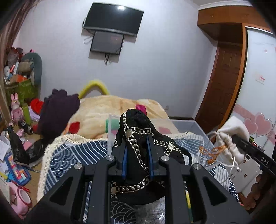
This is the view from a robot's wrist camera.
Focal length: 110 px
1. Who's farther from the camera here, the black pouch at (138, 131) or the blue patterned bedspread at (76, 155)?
The blue patterned bedspread.
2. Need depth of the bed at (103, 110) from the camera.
0.62 m.
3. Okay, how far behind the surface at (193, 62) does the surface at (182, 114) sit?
0.53 m.
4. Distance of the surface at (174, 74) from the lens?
1.67 m.
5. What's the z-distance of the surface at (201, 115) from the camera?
2.06 m.
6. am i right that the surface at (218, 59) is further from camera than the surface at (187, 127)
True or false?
True.
